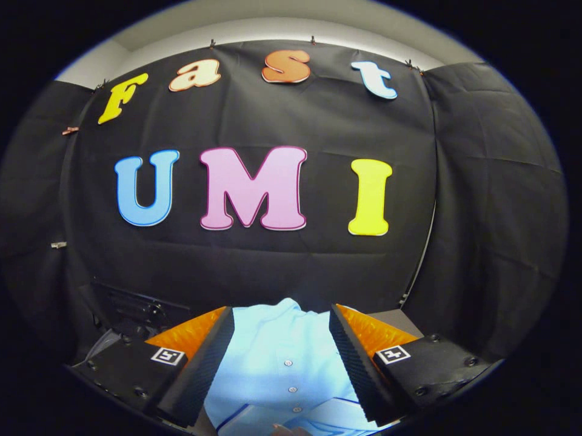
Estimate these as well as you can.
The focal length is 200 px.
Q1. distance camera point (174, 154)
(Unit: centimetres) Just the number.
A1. 54.9

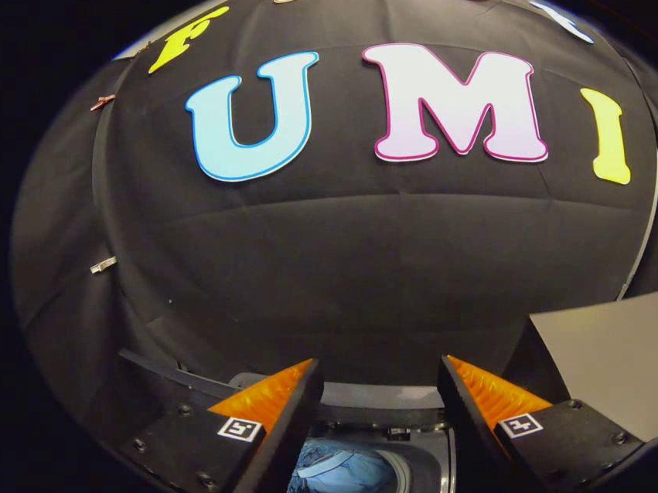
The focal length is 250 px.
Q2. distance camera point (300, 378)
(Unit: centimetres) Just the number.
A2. 11.8

